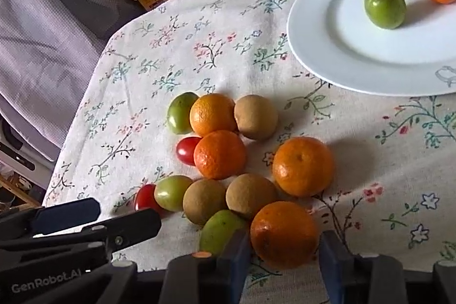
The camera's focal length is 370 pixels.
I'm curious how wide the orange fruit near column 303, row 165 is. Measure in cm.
My estimate is 3.3 centimeters.
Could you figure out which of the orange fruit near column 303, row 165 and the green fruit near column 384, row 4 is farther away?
the green fruit
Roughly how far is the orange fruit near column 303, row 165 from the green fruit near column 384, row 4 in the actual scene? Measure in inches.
It comes to 4.9 inches.
